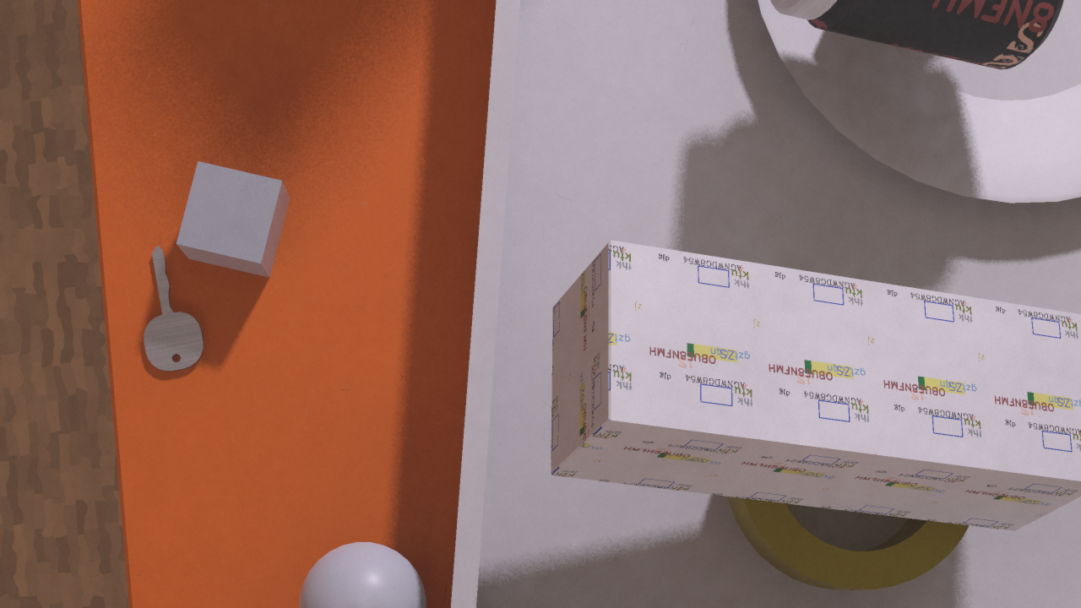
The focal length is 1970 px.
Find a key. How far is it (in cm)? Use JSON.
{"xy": [171, 328], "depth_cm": 92.0}
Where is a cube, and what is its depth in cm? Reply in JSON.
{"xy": [233, 219], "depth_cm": 89.3}
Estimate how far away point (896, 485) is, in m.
0.807
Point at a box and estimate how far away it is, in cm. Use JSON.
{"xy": [814, 390], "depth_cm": 77.5}
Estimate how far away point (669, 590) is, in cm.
91.0
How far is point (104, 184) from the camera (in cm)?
93.3
